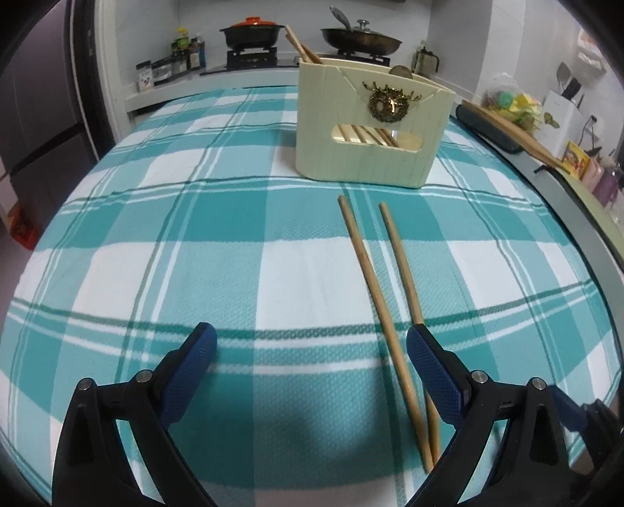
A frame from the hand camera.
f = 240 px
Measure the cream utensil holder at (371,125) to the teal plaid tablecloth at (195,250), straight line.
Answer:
Approximately 18.9 centimeters.
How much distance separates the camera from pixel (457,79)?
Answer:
Approximately 67.4 centimeters.
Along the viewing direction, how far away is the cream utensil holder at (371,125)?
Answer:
Approximately 19.4 centimeters.
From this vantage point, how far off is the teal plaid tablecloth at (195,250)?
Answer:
Approximately 17.9 centimeters.
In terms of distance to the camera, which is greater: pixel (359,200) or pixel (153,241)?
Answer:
Pixel (359,200).
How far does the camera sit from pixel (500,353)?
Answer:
Approximately 13.1 centimeters.
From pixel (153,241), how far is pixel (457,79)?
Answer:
Approximately 118.9 centimeters.
